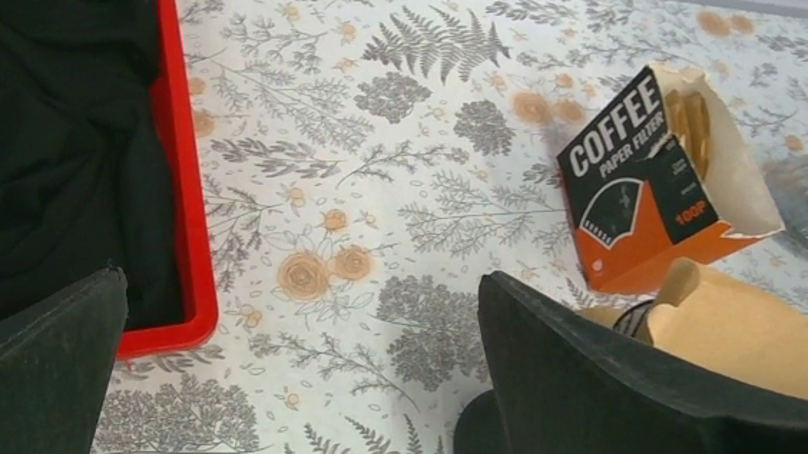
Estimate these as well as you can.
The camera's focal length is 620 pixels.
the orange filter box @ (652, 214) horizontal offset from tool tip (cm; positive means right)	25
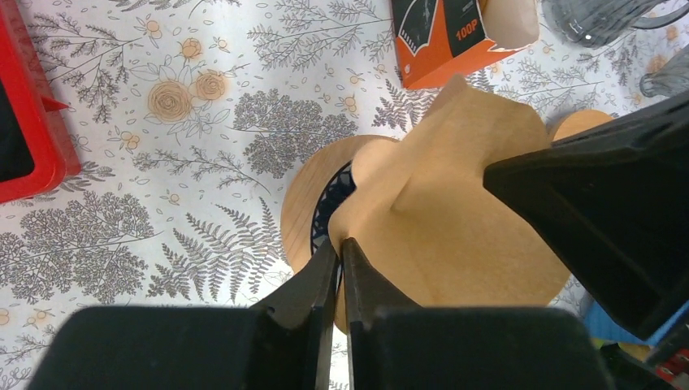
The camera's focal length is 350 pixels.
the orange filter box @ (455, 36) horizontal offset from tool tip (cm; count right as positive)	9
